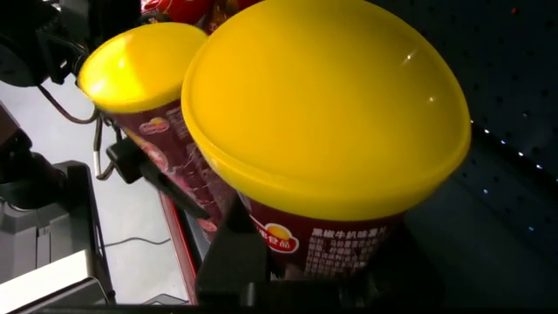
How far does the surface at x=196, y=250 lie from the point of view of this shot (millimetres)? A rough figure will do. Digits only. 318
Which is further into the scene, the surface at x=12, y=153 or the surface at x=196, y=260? surface at x=12, y=153
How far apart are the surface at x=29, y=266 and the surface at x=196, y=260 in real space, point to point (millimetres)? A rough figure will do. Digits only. 340
